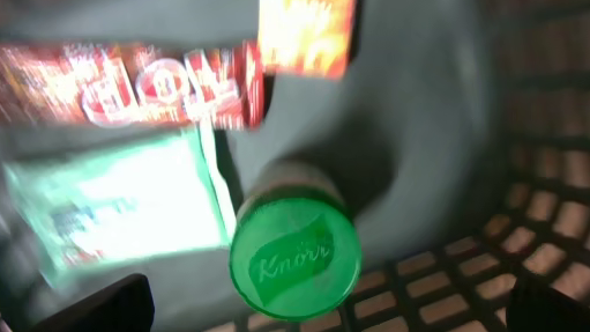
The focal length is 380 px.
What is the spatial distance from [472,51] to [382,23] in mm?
64

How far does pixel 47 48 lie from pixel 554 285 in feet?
1.053

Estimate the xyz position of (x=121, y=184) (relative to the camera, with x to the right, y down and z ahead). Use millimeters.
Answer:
(-112, 12, 253)

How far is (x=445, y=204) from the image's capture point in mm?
266

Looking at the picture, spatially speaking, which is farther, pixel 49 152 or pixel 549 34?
pixel 49 152

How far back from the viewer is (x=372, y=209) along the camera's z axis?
10.54 inches

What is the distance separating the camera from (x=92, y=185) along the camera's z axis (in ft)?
0.830

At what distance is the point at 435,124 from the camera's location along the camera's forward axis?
0.839ft

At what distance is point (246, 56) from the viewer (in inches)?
9.42

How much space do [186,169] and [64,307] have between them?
0.139 m

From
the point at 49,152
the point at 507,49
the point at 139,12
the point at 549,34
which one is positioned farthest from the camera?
the point at 49,152

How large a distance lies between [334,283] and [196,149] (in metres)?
0.127

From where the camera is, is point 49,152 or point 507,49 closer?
point 507,49

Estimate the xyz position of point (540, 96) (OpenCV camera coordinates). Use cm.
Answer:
(14.3, -4.0, 20.5)

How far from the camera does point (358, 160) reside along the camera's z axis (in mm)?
261

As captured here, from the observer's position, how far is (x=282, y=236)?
0.181m

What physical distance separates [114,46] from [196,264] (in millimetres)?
154

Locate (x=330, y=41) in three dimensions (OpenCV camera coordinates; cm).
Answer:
(2.3, -7.8, 23.3)

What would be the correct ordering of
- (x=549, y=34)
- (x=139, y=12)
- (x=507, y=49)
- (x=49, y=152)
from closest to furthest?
(x=549, y=34) → (x=507, y=49) → (x=139, y=12) → (x=49, y=152)

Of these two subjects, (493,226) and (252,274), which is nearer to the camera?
(252,274)

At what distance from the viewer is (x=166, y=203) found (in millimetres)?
255

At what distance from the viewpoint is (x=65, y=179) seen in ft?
0.826

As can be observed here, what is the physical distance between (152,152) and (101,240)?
0.226ft
